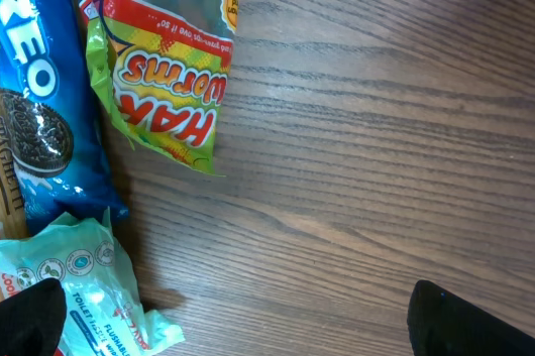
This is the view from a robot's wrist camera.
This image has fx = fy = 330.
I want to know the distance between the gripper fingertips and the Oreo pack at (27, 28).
about 6.1 in
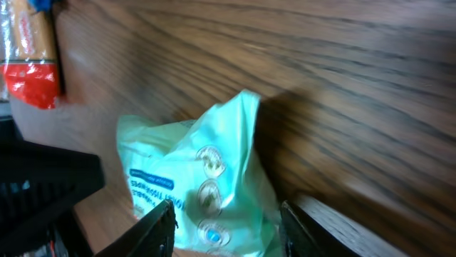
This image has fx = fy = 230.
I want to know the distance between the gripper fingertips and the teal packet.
about 1.0 in
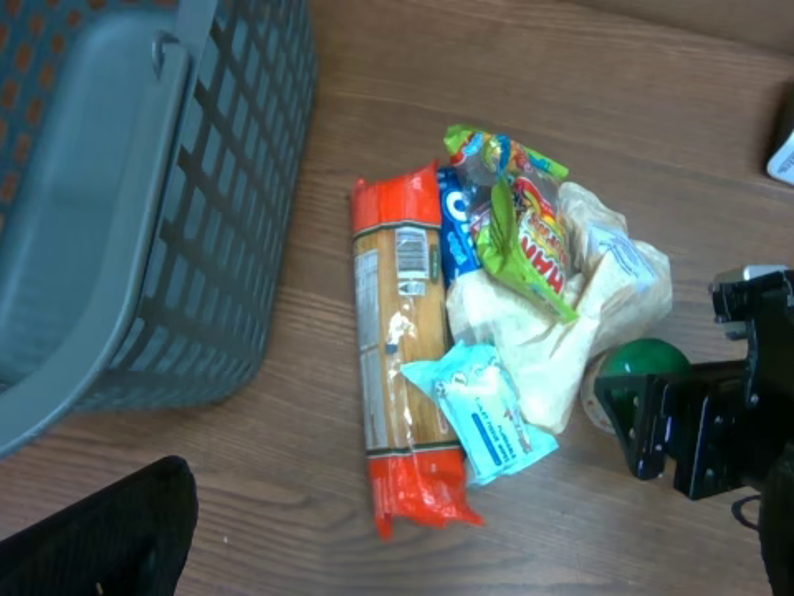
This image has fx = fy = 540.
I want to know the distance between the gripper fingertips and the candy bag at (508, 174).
about 13.8 in
